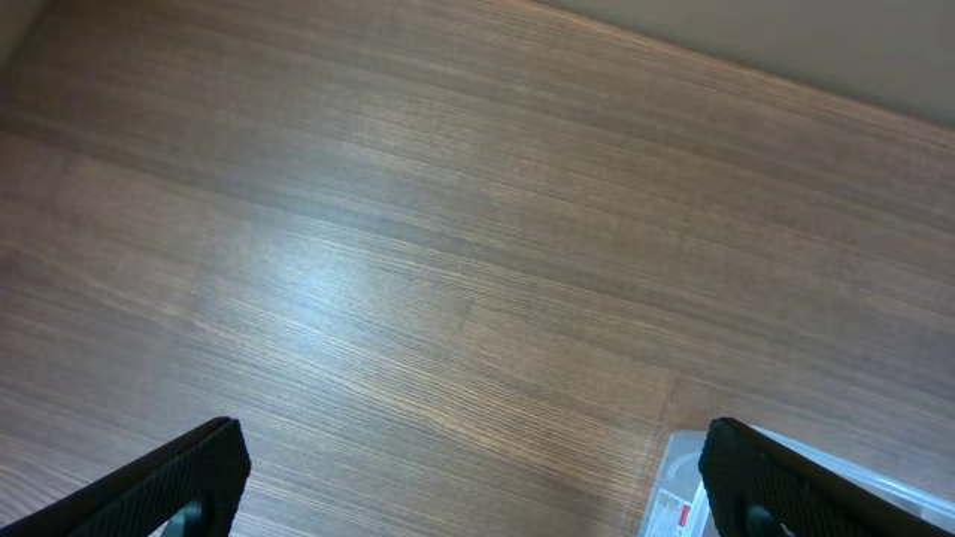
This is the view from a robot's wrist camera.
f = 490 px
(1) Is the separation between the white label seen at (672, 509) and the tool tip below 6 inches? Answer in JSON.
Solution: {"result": false}
